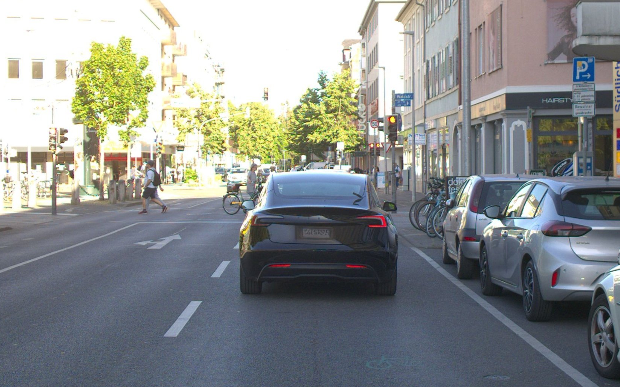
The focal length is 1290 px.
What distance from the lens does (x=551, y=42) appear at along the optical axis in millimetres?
41934

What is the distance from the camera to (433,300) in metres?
14.9

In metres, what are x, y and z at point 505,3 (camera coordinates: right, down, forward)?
(6.85, -6.61, 45.11)

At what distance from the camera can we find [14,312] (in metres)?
13.3

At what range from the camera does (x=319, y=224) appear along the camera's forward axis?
14.2 meters

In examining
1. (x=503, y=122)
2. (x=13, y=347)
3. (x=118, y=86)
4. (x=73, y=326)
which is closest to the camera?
(x=13, y=347)

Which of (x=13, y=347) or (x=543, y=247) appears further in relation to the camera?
(x=543, y=247)

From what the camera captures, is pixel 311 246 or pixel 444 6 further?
pixel 444 6

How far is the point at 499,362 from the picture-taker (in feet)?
34.0

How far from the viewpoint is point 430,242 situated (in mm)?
25015

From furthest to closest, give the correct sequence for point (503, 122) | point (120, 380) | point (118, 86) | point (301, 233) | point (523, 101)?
point (118, 86), point (503, 122), point (523, 101), point (301, 233), point (120, 380)

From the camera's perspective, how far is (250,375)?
31.4ft

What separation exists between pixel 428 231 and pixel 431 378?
19.1 m

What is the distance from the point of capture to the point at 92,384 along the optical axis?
357 inches

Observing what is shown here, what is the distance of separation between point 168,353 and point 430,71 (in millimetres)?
65159

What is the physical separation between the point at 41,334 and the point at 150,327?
1.08 m

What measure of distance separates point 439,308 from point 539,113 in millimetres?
26834

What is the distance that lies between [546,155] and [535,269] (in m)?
30.5

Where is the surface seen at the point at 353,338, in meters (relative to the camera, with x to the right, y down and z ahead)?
(0.39, 1.29, 11.61)

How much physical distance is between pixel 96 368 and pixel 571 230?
4973 mm

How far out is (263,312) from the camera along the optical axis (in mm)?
13455

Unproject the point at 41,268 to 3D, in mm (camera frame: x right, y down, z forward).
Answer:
(-3939, 1097, 19025)

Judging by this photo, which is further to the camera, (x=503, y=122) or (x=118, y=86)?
(x=118, y=86)
